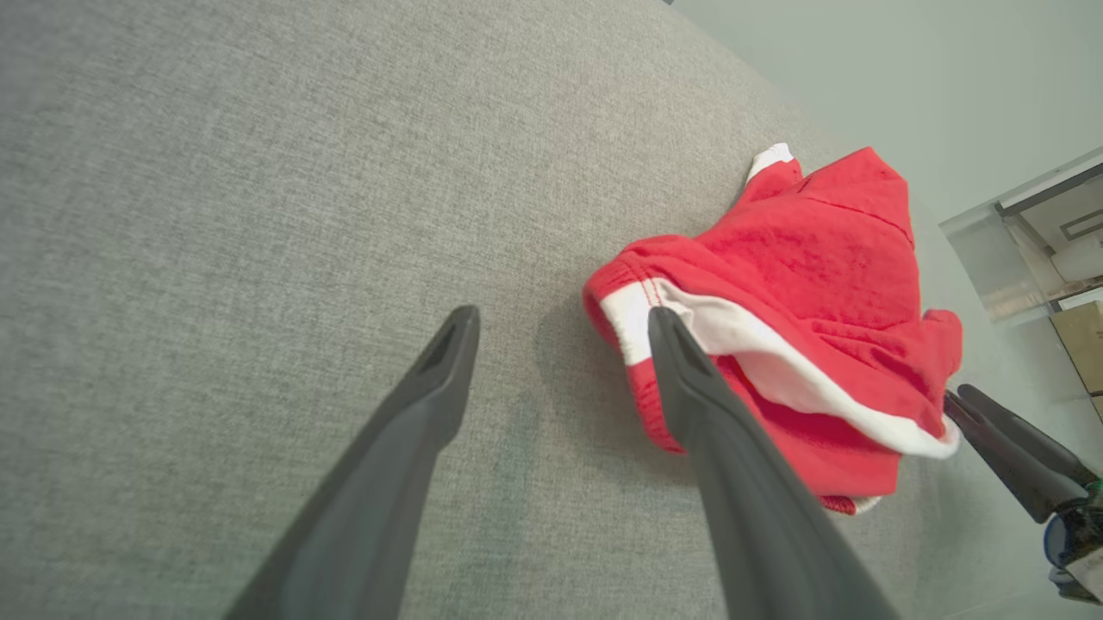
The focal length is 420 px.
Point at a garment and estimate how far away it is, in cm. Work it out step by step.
Position in the image: (790, 287)
Endpoints: (728, 211), (872, 503)
Span in pixels = sqrt((872 - 728)**2 + (503 - 211)**2) = 326 px
Physical span ~ 13.1 cm
Depth = focal length * physical span / span in pixels = 420 * 13.1 / 326 = 16.9 cm
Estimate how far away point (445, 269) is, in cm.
14.0
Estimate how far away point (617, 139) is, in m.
0.208
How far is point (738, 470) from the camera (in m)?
0.068
